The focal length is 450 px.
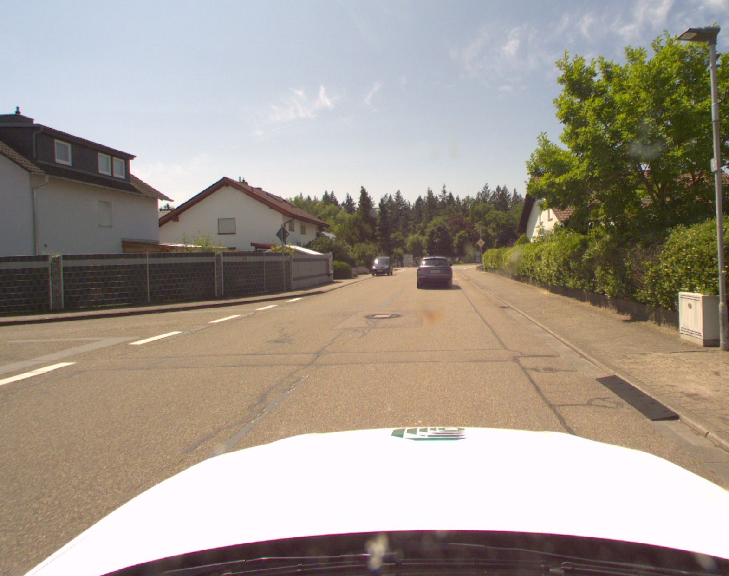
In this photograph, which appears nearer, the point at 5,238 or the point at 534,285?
the point at 534,285

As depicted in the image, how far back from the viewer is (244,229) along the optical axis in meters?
38.2

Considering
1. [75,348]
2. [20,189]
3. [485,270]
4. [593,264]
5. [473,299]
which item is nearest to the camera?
[75,348]

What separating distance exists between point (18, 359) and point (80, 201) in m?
19.3

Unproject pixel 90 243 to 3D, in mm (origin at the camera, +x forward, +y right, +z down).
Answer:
(25030, -13739, -2355)

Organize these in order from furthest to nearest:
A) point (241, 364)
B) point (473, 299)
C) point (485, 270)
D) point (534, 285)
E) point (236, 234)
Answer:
point (485, 270) > point (236, 234) > point (534, 285) > point (473, 299) > point (241, 364)

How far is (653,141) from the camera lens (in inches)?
367

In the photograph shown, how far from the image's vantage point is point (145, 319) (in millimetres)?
13094

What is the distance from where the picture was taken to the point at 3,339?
399 inches

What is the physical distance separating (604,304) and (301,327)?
315 inches

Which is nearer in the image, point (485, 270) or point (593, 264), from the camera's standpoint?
point (593, 264)

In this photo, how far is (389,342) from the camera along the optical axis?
26.8 feet

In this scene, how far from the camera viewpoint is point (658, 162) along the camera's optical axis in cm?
904

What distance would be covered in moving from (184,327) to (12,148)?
17178 mm

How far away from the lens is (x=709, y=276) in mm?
6467

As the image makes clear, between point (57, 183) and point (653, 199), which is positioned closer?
point (653, 199)

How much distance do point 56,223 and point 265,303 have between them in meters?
12.5

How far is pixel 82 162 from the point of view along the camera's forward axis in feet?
82.7

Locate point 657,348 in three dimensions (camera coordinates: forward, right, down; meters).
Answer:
(6.53, 4.57, 0.93)

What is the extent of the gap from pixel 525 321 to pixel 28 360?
30.7ft

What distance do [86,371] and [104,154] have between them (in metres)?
24.0

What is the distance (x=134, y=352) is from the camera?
26.5 feet

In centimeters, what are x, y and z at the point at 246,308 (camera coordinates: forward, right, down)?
(1518, -364, 61)
